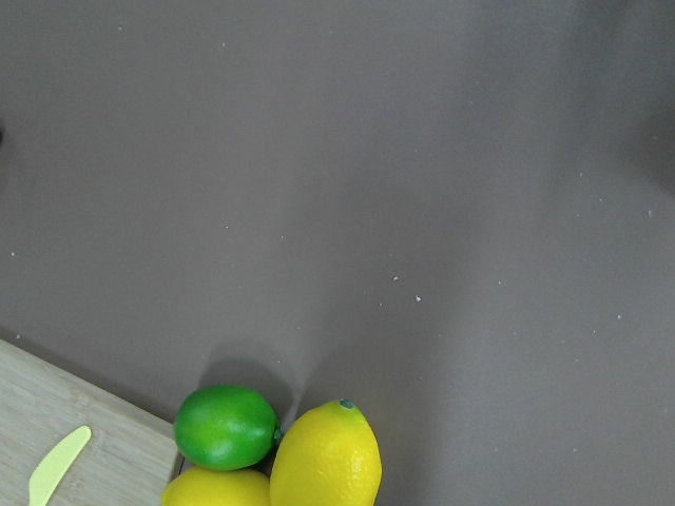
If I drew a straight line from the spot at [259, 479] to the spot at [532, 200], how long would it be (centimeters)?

around 24.9 centimeters

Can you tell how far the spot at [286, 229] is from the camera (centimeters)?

around 33.2 centimeters

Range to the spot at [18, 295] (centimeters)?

around 39.1 centimeters

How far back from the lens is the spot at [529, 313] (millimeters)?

around 298 millimeters

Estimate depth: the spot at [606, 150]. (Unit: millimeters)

around 281 millimeters

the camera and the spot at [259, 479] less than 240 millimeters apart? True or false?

false

